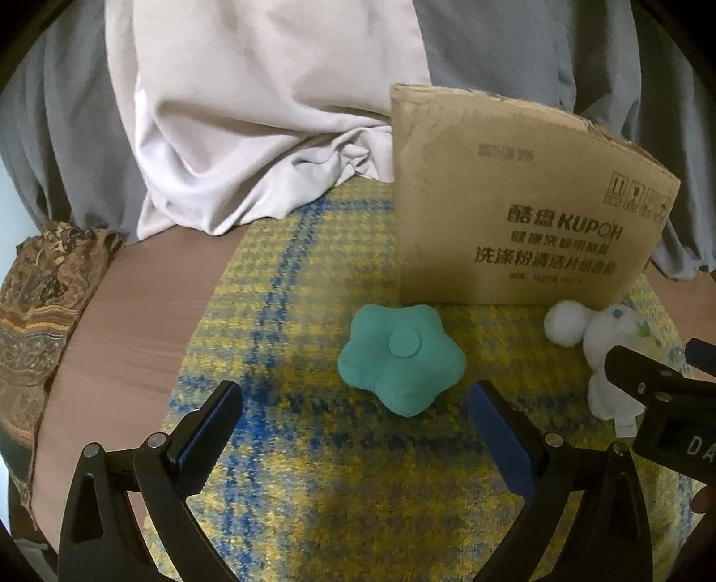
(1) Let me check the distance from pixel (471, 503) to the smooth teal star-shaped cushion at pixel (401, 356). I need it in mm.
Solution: approximately 101 mm
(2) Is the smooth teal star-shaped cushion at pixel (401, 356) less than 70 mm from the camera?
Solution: no
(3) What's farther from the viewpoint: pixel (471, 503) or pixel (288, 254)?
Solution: pixel (288, 254)
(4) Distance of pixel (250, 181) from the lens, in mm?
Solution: approximately 316 mm
